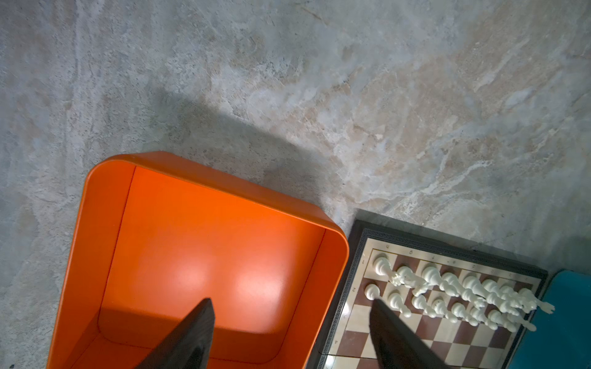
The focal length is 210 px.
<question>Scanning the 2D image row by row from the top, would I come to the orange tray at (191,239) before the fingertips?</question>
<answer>yes</answer>
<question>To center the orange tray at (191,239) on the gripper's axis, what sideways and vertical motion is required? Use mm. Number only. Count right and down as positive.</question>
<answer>-92, 40</answer>
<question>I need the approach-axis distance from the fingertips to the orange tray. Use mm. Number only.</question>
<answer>95</answer>
